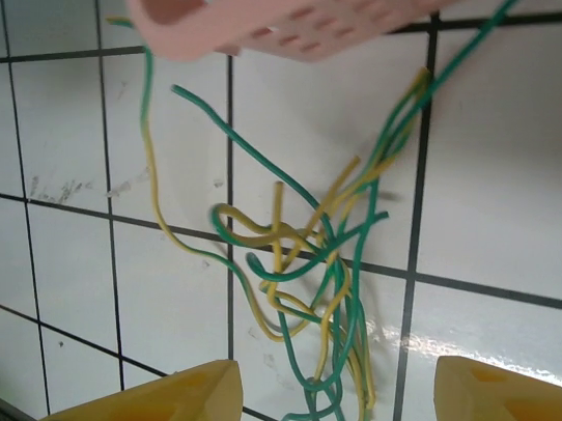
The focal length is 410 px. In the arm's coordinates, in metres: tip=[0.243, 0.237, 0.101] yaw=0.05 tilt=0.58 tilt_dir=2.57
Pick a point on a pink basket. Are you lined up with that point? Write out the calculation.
Pink basket: at (290, 3)
Where the gripper would land: (437, 282)
Gap right in the picture ≈ -0.012 m
Gap up in the picture ≈ 0.085 m
Picture right, in the arm's axes = (cos(yaw), sin(yaw)) = (cos(0.05), sin(0.05)) = (0.999, 0.050)
Picture up, in the arm's axes = (-sin(yaw), cos(yaw)) = (-0.050, 0.999)
Move = gap right * picture right + gap up * picture up = -0.012 * (0.999, 0.050) + 0.085 * (-0.050, 0.999) = (-0.016, 0.084) m
Goal = tip + move = (0.243, 0.237) + (-0.016, 0.084) = (0.227, 0.321) m
Distance to move = sqrt((-0.016)^2 + 0.084^2) = 0.086 m
Lined up (within 0.02 m)? 0.086 >= 0.02, so no
